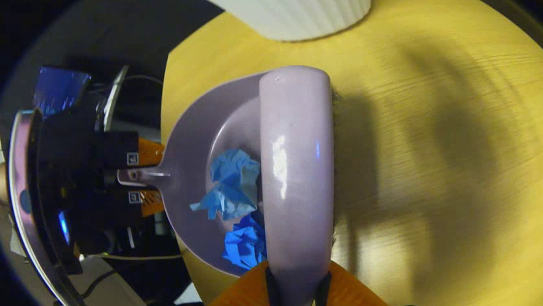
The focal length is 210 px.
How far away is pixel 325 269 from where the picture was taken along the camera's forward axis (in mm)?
96

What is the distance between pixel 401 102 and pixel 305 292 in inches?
7.81

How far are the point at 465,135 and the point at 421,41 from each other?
0.440 feet

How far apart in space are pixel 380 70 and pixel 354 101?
0.05 metres

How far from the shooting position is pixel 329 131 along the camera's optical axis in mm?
97

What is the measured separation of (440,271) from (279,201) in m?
0.18

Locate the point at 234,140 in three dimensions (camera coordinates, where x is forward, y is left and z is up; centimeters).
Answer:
(27.0, 4.8, 1.9)

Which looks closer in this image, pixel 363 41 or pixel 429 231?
pixel 429 231

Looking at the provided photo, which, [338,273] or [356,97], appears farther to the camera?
[356,97]

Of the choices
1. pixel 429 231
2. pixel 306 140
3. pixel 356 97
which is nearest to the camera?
pixel 306 140

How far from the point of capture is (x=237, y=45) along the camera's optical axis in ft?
1.10

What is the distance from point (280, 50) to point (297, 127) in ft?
0.77

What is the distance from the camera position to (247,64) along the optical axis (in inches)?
11.92

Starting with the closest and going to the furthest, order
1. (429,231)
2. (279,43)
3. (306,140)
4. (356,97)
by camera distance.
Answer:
(306,140) → (429,231) → (356,97) → (279,43)

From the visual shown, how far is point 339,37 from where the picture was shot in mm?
217

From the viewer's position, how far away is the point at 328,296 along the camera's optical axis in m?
0.08

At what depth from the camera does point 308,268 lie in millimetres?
93

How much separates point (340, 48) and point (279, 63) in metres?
0.09

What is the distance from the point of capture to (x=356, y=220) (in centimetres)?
17.2

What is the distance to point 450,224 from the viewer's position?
0.394 ft

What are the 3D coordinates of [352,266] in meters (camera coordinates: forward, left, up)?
(0.163, -0.078, -0.124)

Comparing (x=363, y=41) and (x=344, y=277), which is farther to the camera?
(x=363, y=41)

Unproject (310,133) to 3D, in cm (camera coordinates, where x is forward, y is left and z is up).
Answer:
(9.4, -1.8, 1.1)
